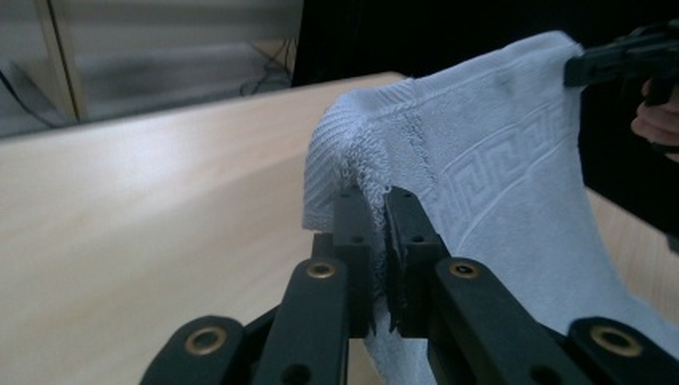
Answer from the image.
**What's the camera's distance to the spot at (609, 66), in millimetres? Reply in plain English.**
The estimated depth of the spot at (609, 66) from the camera is 271 mm.

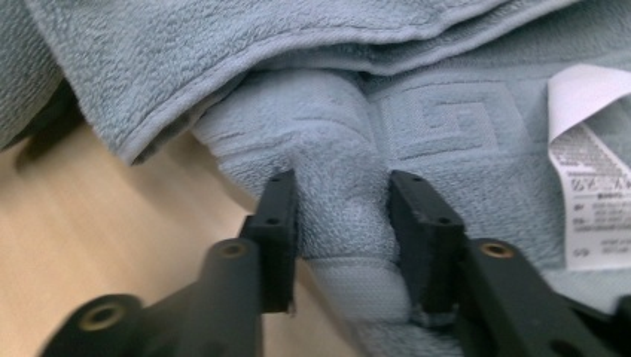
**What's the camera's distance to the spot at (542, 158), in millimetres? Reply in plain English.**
The estimated depth of the spot at (542, 158) from the camera is 112 mm.

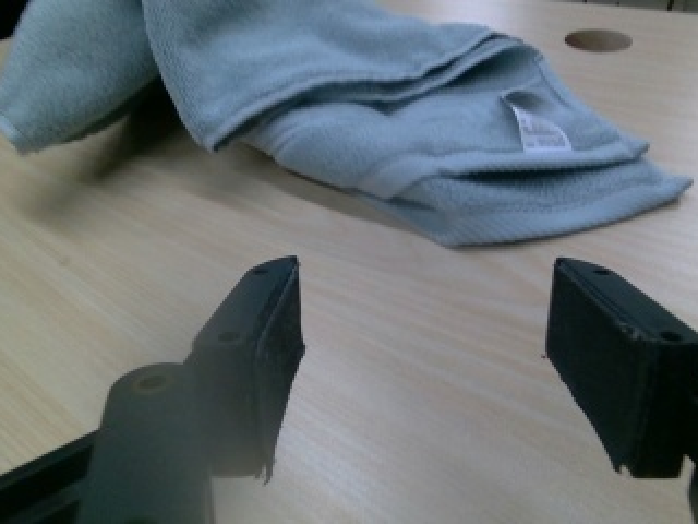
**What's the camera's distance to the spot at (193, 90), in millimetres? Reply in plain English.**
The estimated depth of the spot at (193, 90) from the camera is 254 mm.

